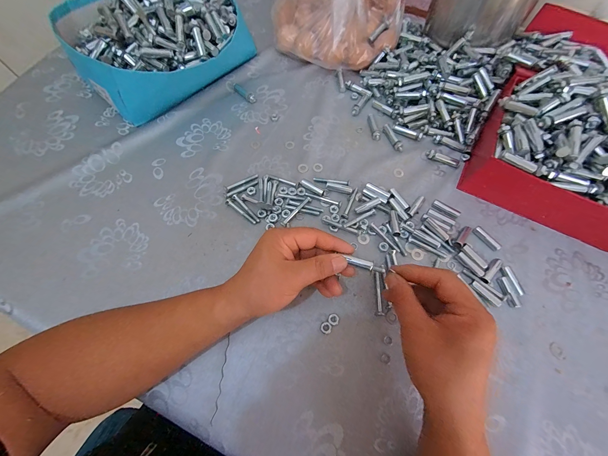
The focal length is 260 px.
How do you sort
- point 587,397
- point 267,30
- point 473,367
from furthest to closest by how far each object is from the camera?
point 267,30
point 587,397
point 473,367

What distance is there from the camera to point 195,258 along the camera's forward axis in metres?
0.349

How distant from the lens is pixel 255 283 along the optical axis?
0.244 meters

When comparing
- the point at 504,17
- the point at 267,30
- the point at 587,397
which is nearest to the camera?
the point at 587,397

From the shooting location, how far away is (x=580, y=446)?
275 mm

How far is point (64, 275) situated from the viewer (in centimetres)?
33.5

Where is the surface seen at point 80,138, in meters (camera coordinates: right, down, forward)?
(-0.372, -0.149, 0.428)

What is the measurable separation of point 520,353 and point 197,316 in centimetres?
37.7

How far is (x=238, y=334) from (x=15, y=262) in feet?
1.027

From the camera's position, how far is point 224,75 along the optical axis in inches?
19.14

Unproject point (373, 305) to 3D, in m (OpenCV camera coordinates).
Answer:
(0.089, 0.098, 0.327)

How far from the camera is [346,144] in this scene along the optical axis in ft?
1.417

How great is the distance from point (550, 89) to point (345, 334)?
1.400 ft

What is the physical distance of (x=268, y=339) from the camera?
1.014ft

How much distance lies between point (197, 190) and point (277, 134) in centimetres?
16.3

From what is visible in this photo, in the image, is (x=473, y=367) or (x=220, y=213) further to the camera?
(x=220, y=213)

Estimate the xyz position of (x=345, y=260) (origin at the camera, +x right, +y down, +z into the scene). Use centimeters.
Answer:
(4.3, 3.4, 26.9)

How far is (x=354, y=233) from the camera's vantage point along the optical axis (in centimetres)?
36.5

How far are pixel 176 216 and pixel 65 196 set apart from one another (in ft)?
0.557

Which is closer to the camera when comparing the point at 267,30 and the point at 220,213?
the point at 220,213

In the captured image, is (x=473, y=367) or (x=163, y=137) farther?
(x=163, y=137)

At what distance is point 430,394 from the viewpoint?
21.1 cm

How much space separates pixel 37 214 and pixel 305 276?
407 millimetres
